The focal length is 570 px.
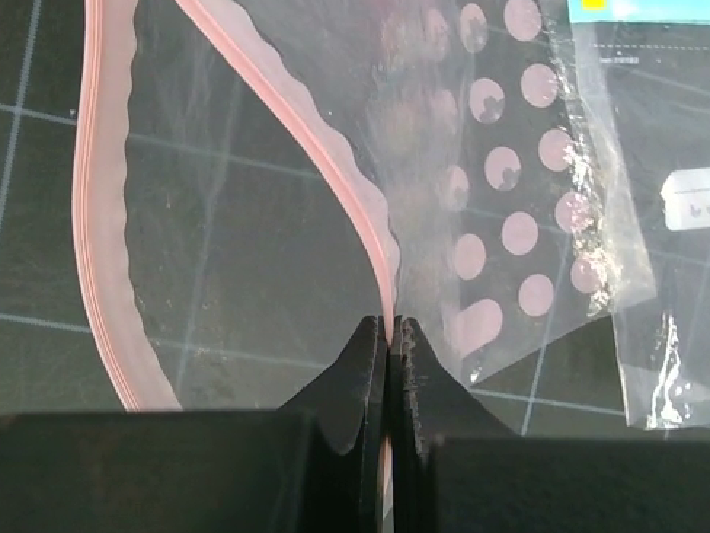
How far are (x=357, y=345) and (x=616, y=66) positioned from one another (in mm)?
308

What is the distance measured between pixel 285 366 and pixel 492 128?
0.605ft

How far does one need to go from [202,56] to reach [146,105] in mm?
40

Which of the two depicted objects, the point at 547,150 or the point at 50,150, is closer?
the point at 50,150

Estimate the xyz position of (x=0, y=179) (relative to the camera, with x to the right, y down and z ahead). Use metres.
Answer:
(-0.184, -0.045, 0.308)

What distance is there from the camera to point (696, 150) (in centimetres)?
35.2

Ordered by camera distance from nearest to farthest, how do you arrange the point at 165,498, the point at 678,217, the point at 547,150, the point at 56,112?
the point at 165,498
the point at 56,112
the point at 547,150
the point at 678,217

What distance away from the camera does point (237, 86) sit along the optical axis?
0.32 metres

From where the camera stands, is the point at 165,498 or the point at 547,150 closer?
the point at 165,498

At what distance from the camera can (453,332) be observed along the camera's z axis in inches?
13.16

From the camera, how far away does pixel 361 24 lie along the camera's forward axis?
31.6 centimetres

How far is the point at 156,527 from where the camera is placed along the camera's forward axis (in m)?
0.03

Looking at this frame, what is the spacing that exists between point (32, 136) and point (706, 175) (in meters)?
0.40

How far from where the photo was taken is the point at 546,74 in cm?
33.1

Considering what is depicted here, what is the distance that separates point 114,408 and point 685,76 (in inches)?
15.74

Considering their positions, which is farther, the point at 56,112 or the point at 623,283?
the point at 623,283

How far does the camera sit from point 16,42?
0.30 m

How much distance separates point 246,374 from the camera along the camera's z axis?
333mm

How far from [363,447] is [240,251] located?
25.4 cm

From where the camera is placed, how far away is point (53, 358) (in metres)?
0.32

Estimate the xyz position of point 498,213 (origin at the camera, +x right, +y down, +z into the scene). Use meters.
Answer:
(0.086, -0.032, 0.334)

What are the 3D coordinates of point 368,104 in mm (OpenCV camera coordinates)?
(8, -90, 316)

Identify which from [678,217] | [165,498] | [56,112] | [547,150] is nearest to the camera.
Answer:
[165,498]
